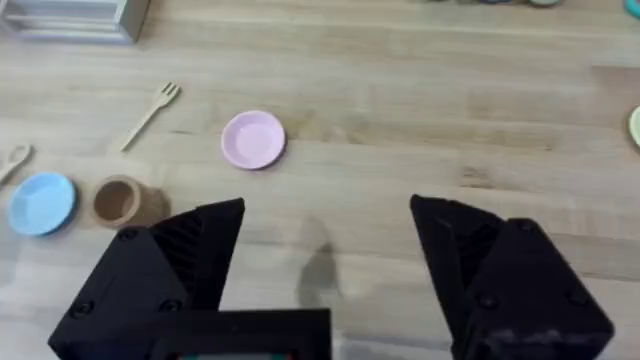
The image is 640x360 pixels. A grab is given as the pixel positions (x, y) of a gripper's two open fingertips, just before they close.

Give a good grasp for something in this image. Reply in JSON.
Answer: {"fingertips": [[222, 159], [287, 126]]}

